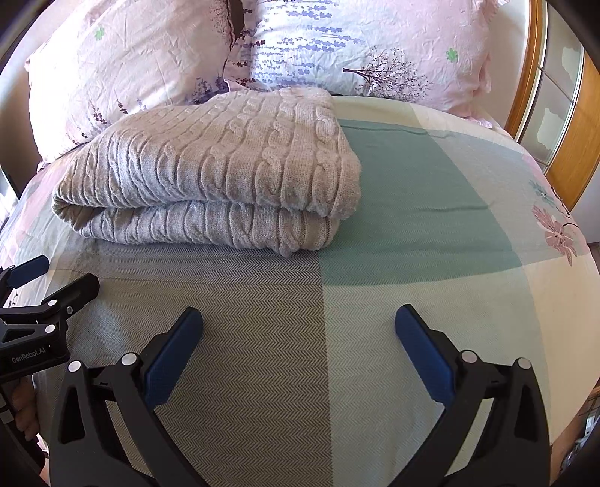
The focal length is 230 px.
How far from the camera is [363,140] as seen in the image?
226mm

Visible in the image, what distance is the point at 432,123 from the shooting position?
10.21 inches

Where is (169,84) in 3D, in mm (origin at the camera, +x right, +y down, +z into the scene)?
(-200, -247, 249)

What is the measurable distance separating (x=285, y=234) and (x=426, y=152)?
0.201 metres

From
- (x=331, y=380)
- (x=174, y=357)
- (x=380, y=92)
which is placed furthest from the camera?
(x=380, y=92)

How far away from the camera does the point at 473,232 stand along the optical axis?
15.8cm

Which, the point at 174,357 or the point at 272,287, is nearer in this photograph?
the point at 174,357

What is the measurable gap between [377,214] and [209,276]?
129 millimetres

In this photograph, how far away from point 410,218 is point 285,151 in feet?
0.355

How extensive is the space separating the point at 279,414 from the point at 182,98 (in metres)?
0.410

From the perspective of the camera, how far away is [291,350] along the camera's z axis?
0.384 feet

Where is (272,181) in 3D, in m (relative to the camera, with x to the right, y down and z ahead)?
(-0.014, -0.033, 0.119)

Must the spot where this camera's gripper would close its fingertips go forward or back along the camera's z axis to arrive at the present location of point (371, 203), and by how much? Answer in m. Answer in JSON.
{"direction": "forward", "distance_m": 0.045}

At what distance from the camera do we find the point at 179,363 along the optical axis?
8.2 cm

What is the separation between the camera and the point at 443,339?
7.8 cm

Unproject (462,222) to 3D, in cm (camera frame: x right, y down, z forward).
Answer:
(14.3, -1.8, 16.4)

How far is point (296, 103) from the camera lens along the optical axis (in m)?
0.185

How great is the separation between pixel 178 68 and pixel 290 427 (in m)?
0.420

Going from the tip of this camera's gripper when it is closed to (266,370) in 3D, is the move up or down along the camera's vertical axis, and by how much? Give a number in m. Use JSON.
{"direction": "down", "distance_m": 0.032}

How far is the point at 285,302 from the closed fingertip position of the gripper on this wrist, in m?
0.010

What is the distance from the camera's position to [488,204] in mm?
177

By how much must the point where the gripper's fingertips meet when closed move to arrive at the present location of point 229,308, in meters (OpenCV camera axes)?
(-0.043, 0.003, 0.001)

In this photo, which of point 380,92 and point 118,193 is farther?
point 380,92

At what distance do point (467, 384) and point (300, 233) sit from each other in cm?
11.6

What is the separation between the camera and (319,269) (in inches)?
5.69

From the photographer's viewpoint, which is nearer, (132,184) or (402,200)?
(132,184)

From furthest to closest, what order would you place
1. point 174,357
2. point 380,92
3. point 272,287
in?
point 380,92 → point 272,287 → point 174,357
